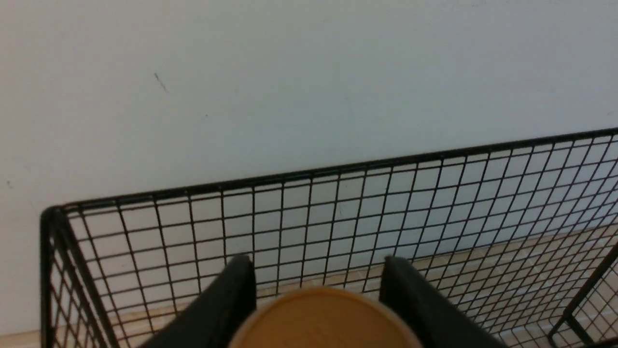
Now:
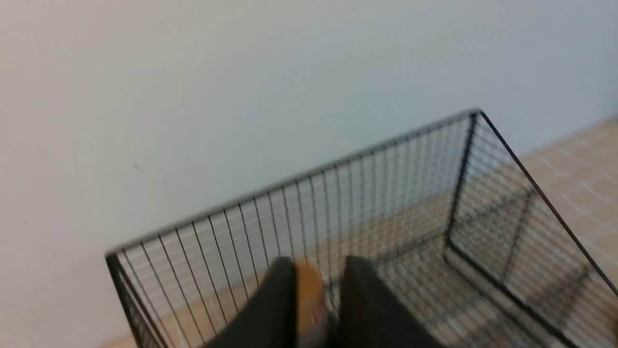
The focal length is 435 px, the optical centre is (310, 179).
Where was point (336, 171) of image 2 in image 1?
[439, 167]
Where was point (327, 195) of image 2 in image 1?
[414, 197]
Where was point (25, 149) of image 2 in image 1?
out of view
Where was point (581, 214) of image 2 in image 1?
out of view
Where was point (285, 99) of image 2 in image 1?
[410, 32]
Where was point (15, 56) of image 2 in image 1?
out of view
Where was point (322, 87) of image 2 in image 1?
[471, 29]
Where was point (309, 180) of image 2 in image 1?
[398, 169]
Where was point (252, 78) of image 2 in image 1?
out of view
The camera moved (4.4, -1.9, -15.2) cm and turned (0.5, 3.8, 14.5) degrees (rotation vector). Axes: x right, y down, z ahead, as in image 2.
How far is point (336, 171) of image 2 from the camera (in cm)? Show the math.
Match in image 1: (439, 167)
Lens distortion: small
With the camera's turn undone = (439, 167) rotated by (-0.5, -3.8, -14.5) degrees = (402, 143)
Shift in x = 402 - 336 = 66 px
Pixels from centre = 402 - 310 = 92 px
Depth = (focal length * move right - pixels from centre * move ahead) / shift = (435 * 4.4 - 92 * (-15.2)) / 66 = (1914 - (-1398.4)) / 66 = 3312.4 / 66 = 50.2 cm
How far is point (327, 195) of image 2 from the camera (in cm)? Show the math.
Match in image 1: (414, 197)
Lens distortion: small
With the camera's turn undone = (414, 197) rotated by (-0.5, -3.8, -14.5) degrees = (386, 178)
Shift in x = 386 - 327 = 59 px
Pixels from centre = 386 - 310 = 76 px
Depth = (focal length * move right - pixels from centre * move ahead) / shift = (435 * 4.4 - 76 * (-15.2)) / 59 = (1914 - (-1155.2)) / 59 = 3069.2 / 59 = 52.0 cm
